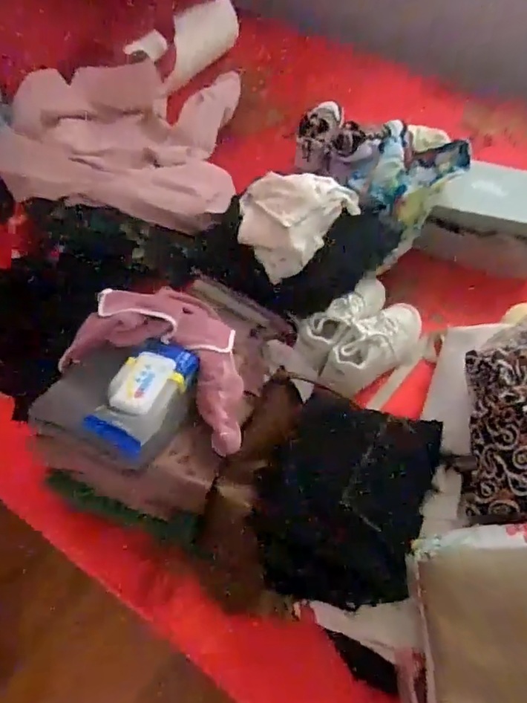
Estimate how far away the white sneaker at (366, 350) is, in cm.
105.5
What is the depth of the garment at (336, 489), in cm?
82.9
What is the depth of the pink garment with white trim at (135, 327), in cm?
84.7
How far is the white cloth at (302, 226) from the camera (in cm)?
100.2
